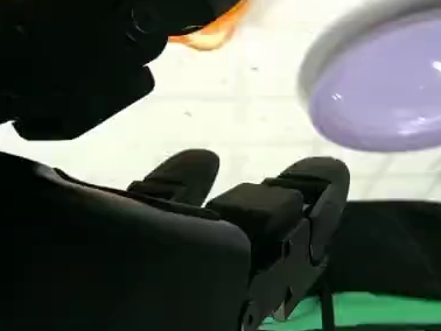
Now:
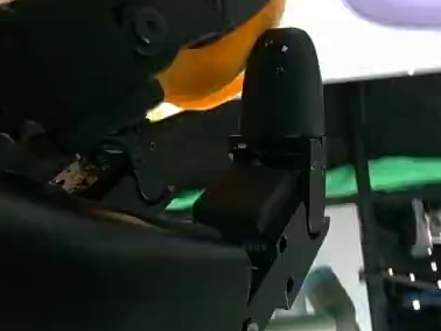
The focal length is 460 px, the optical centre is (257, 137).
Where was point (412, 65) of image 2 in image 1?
[366, 195]
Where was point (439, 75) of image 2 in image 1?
[394, 220]
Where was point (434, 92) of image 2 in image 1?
[391, 235]
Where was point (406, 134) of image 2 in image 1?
[368, 271]
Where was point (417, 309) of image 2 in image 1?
out of view
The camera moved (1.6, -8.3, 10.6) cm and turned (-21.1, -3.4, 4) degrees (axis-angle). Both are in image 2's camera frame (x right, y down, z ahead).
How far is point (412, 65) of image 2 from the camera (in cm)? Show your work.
Match in image 1: (366, 195)
Lens distortion: small
Without the rotation = (366, 195) rotated by (21.1, 3.4, -4) degrees = (397, 13)
Shift in y = 13 - 65 = -52 px
Pixels from centre = 13 - 137 = -124 px
Depth = (focal length * move down - pixels from centre * move ahead) / shift = (460 * (-8.3) - (-124) * 10.6) / (-52) = (-3818 - (-1314.4)) / (-52) = -2503.6 / (-52) = 48.1 cm
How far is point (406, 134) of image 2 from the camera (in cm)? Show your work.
Match in image 1: (368, 271)
Lens distortion: small
Without the rotation = (368, 271) rotated by (21.1, 3.4, -4) degrees = (396, 90)
Shift in y = 90 - 134 = -44 px
Pixels from centre = 90 - 137 = -47 px
Depth = (focal length * move down - pixels from centre * move ahead) / shift = (460 * (-8.3) - (-47) * 10.6) / (-44) = (-3818 - (-498.2)) / (-44) = -3319.8 / (-44) = 75.5 cm
